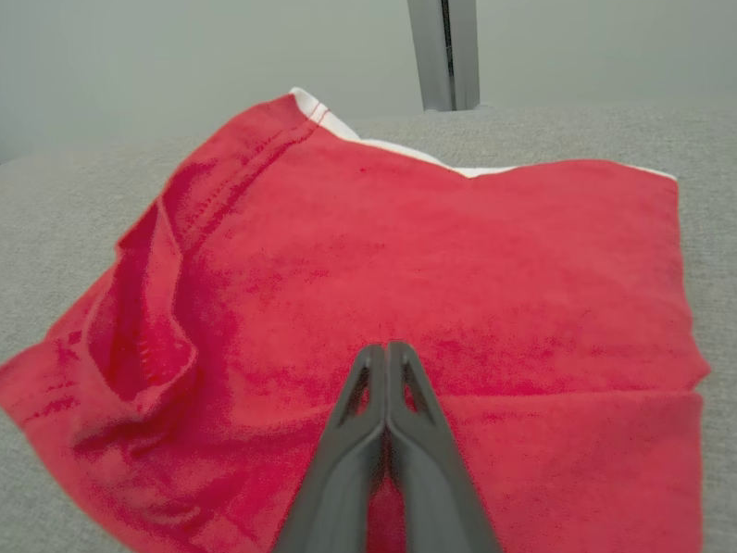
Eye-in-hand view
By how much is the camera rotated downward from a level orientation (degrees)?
40 deg

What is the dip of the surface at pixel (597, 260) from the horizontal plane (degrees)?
18 deg

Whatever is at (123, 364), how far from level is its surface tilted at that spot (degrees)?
44 deg

